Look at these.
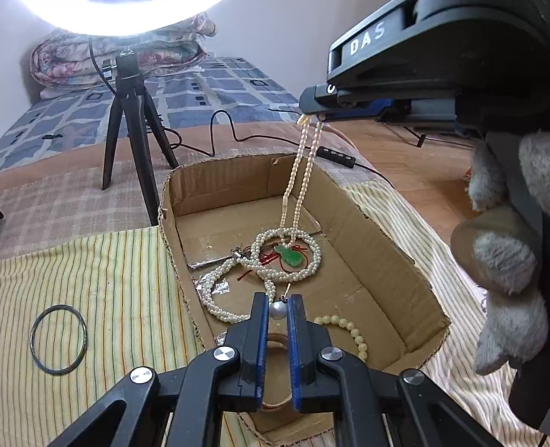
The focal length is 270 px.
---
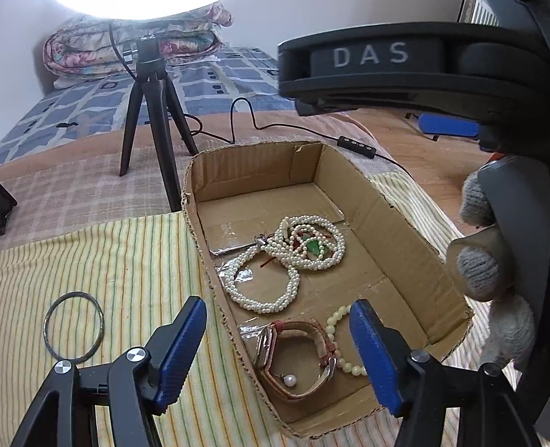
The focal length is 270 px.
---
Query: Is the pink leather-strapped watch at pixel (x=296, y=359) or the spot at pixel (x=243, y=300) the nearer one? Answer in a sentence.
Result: The pink leather-strapped watch at pixel (x=296, y=359) is closer.
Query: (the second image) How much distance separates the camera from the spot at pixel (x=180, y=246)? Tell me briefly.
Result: About 10 in from the camera.
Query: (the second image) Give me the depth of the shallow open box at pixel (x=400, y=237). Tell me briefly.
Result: Somewhere near 9 in.
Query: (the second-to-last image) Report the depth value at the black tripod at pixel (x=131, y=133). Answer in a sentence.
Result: It's 10 in away.
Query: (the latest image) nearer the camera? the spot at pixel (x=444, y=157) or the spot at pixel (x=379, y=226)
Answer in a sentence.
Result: I'd say the spot at pixel (x=379, y=226).
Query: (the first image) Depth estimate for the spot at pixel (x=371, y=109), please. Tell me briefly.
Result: Maybe 5 in.
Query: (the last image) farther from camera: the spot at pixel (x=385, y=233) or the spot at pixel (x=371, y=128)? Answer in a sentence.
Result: The spot at pixel (x=371, y=128) is deeper.
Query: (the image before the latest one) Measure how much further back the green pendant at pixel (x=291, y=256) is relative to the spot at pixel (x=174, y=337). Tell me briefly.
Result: Roughly 3 in.
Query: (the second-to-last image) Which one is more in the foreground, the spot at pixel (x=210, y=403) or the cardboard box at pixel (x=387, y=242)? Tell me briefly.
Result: Closer: the spot at pixel (x=210, y=403)
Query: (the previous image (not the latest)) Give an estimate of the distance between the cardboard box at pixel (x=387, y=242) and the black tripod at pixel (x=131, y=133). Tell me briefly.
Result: Best guess: 11 in.
